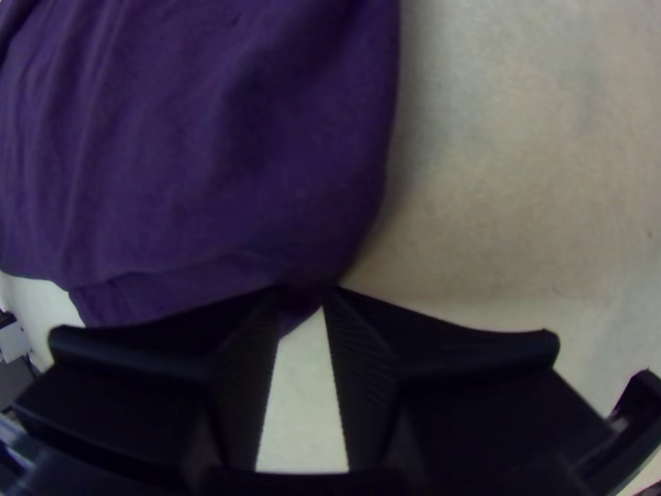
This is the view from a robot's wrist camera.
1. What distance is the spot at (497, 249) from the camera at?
97mm
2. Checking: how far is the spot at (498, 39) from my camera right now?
74mm
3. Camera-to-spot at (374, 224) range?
103mm
